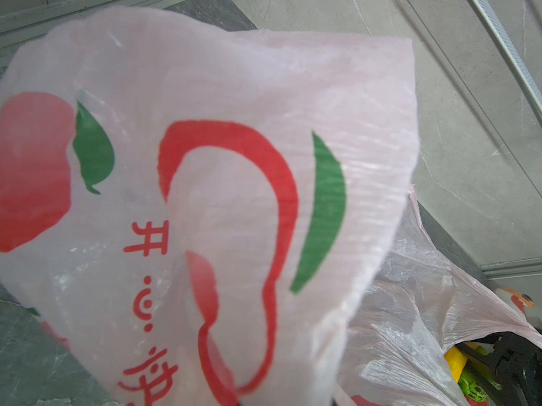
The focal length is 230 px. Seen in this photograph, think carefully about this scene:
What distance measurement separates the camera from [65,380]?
0.19 m

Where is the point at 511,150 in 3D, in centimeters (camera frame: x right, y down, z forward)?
(55.9, -11.5, 48.3)

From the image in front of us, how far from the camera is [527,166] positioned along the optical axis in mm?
494

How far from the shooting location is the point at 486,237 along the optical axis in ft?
2.21

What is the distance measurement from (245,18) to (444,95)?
0.46m

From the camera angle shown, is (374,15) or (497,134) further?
(497,134)

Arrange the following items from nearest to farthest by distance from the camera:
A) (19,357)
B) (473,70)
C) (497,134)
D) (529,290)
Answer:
(19,357), (473,70), (497,134), (529,290)

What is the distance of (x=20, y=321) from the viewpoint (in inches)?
7.42

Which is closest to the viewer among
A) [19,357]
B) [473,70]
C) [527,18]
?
[19,357]

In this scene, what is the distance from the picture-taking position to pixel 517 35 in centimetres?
35.2

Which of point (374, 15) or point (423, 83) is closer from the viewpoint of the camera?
point (374, 15)

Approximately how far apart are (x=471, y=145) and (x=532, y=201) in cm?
25.3

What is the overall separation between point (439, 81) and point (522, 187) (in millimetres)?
372

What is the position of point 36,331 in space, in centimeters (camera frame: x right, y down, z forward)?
(-17.9, 9.2, 19.1)

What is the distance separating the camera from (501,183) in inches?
21.51

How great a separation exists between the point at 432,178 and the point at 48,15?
80.8 cm

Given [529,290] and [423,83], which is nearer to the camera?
[423,83]

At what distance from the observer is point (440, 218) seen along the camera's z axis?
0.68 meters

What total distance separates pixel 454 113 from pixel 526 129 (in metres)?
0.15

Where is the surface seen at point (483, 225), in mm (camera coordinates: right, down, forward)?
(653, 64, 649)

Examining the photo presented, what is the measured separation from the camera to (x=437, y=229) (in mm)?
630

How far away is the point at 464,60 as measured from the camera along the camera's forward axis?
40.0 centimetres

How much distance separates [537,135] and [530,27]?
22.5 cm
